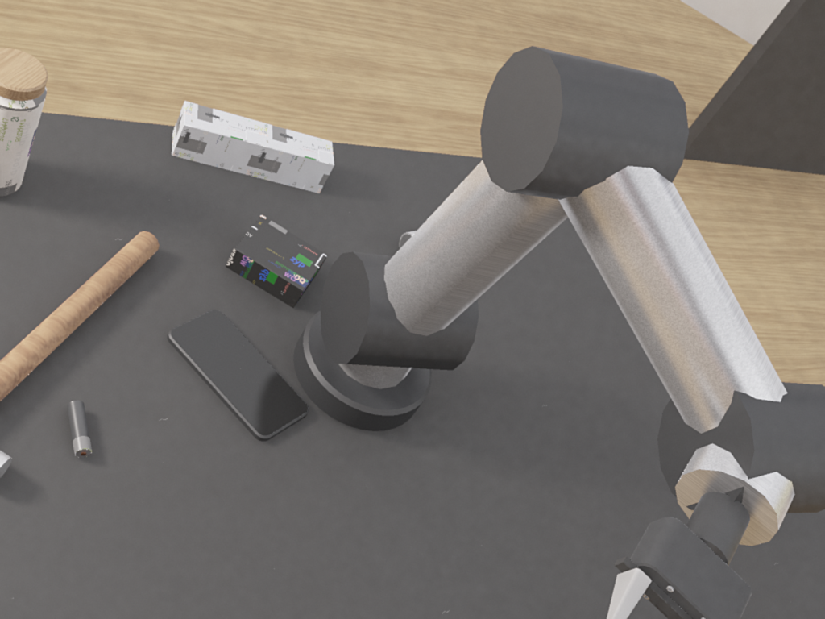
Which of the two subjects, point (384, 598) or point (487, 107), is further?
point (384, 598)

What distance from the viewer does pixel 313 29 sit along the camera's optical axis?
2746mm

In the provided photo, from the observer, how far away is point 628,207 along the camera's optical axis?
853mm

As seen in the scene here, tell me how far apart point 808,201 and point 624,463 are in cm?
222.4

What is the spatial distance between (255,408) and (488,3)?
2337mm

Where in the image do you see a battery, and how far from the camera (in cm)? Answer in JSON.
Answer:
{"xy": [79, 429], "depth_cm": 98.7}

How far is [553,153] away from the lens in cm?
81.5

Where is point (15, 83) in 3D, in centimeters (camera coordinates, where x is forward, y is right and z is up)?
(103.8, -35.6, 20.3)

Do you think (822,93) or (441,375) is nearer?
(441,375)

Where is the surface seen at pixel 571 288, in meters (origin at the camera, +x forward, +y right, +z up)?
(1.437, 0.197, 0.026)

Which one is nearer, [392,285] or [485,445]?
[392,285]

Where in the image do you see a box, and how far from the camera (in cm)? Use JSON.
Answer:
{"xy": [276, 261], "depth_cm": 119.8}

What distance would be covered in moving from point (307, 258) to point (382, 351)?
198mm

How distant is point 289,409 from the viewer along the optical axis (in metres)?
1.108

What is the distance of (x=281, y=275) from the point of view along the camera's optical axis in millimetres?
1188

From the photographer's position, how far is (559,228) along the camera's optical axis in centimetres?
150.9

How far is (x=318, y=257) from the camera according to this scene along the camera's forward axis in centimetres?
123.0

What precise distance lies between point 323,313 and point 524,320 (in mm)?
316

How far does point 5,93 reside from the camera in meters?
1.036
